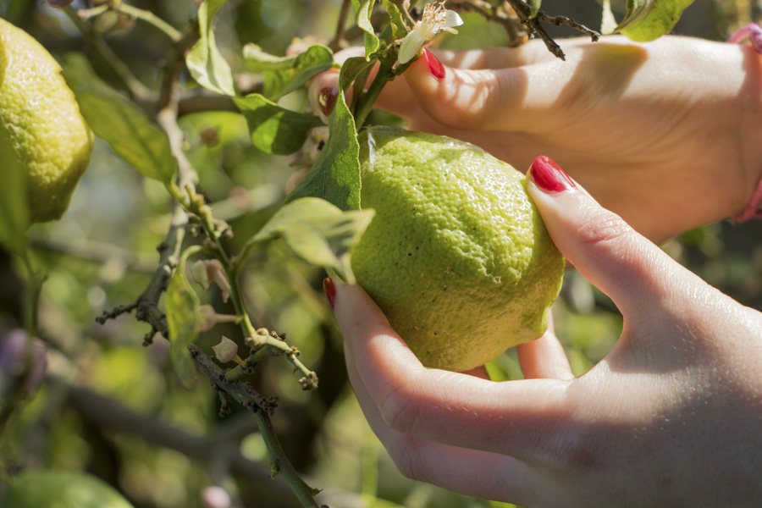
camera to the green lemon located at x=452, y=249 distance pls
around 24.5 cm
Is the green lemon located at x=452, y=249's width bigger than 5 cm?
yes
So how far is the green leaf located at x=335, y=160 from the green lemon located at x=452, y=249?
around 4.6 cm
